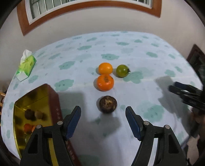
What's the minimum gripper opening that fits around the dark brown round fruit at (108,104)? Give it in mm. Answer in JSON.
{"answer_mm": 38}

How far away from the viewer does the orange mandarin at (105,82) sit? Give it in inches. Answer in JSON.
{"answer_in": 6.9}

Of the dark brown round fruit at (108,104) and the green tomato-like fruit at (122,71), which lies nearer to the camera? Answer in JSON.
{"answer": "dark brown round fruit"}

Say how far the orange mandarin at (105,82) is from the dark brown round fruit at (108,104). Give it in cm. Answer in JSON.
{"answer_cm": 4.9}

